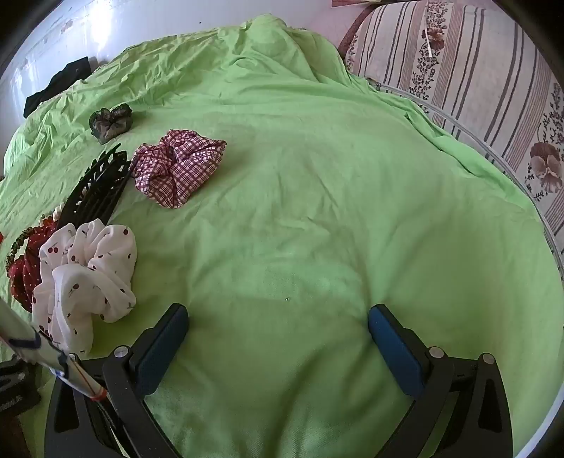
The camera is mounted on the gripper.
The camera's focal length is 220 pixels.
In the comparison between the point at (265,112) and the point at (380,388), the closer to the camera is the point at (380,388).
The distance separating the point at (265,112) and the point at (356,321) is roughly 28.8 centimeters.
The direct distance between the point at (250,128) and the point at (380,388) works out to 27.5 centimeters.
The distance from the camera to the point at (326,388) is 7.6 centimeters.
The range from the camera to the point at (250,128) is 23.7 centimeters.
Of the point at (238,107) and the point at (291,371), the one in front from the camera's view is the point at (291,371).
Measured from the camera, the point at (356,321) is 9.6 centimeters away.
